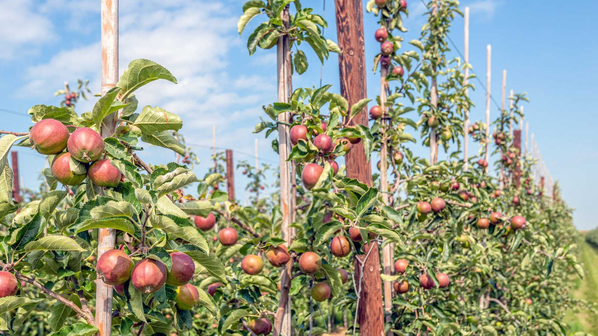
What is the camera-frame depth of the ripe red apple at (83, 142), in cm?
116.1
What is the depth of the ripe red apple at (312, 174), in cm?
202.3
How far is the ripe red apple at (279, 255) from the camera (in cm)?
212.3
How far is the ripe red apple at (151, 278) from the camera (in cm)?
112.0
